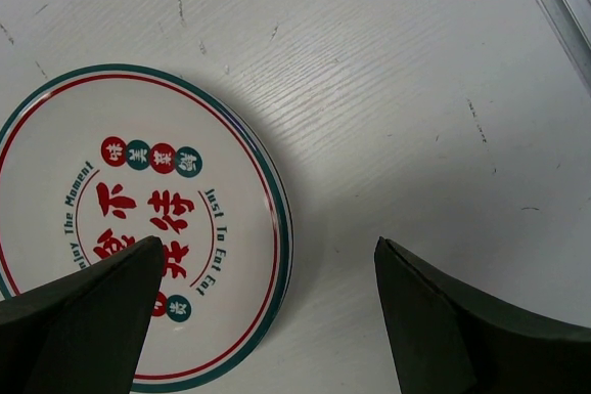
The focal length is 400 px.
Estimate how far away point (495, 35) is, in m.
0.212
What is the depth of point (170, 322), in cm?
26.0
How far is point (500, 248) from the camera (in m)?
0.231
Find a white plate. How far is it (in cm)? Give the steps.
Pixel: (120, 154)
Edge pixels: (6, 122), (274, 316)
Size in pixels = sqrt((274 - 6)^2 + (316 - 122)^2) = 331 px
Physical size: about 19.7 cm
Distance from the camera = focal length * physical size / size in pixels = 400 * 19.7 / 331 = 23.8 cm
